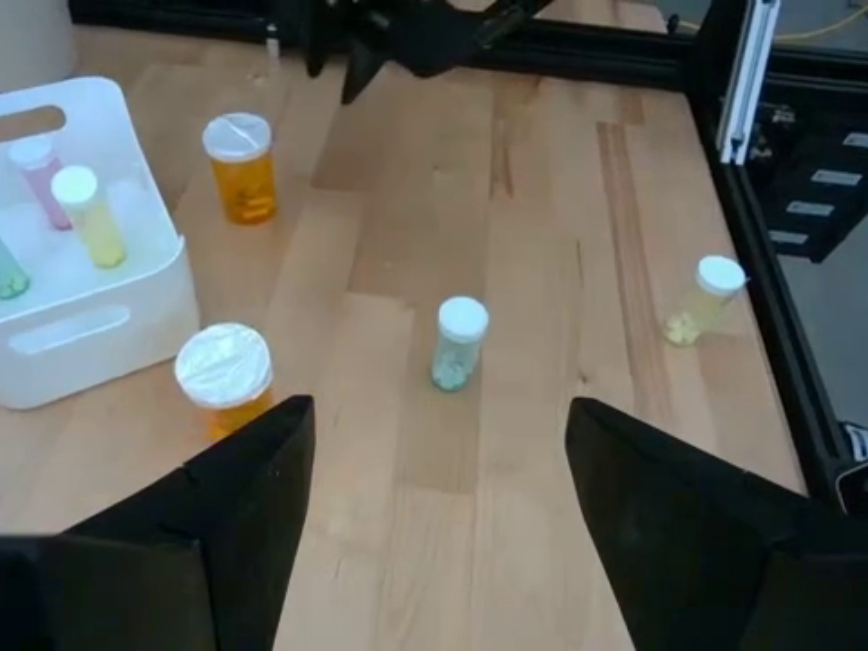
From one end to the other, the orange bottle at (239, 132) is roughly 7.5 cm.
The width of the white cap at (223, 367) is 4.5 cm.
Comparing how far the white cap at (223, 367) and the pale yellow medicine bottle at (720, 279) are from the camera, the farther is the pale yellow medicine bottle.
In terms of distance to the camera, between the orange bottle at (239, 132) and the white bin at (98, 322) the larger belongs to the orange bottle.
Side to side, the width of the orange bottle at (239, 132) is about 3.8 cm.
